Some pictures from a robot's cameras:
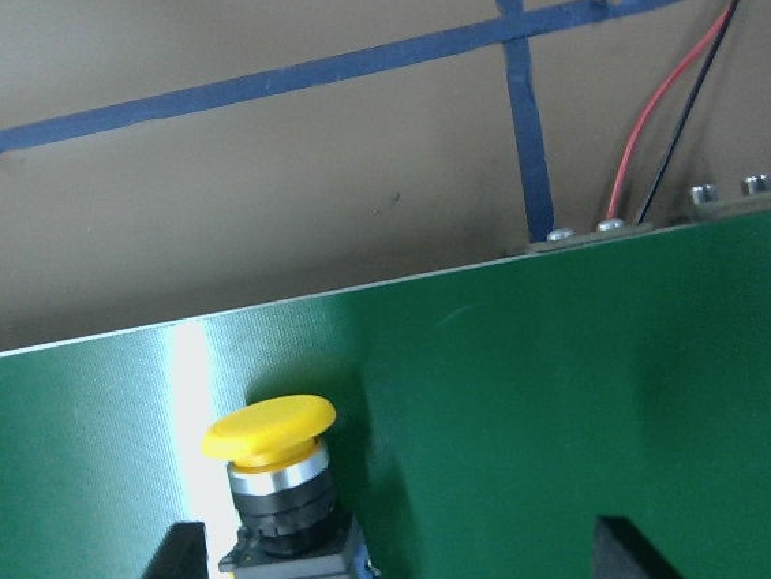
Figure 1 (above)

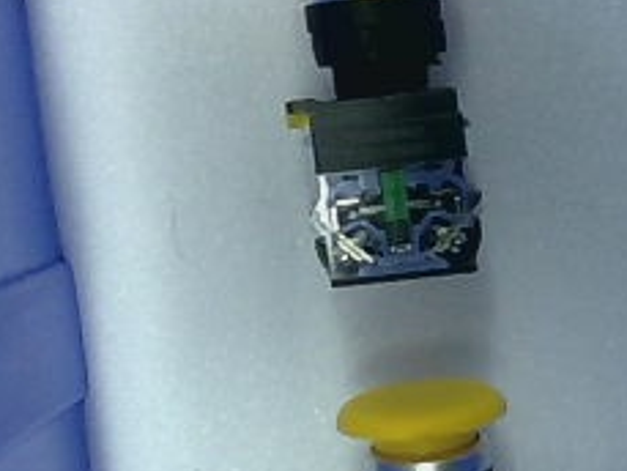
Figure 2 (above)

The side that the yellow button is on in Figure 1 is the left.
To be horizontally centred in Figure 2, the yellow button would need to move left.
